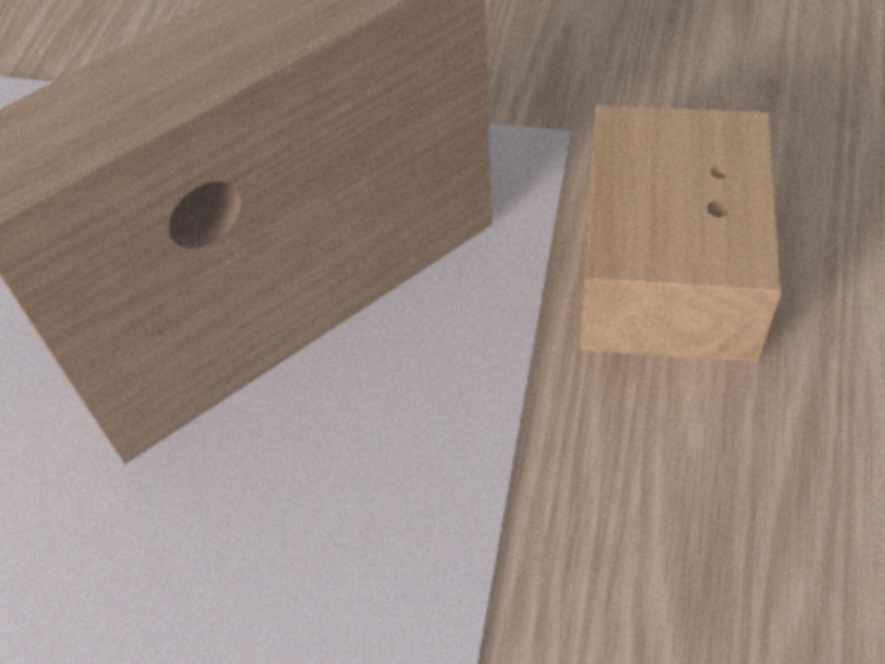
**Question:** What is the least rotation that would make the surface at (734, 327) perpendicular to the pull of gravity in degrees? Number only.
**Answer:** 90

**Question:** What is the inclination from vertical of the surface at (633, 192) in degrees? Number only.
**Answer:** 90

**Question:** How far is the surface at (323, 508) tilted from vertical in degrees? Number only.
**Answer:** 90

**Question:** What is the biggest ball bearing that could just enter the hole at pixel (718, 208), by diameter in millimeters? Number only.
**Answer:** 8

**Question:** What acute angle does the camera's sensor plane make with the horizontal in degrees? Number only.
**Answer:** 35

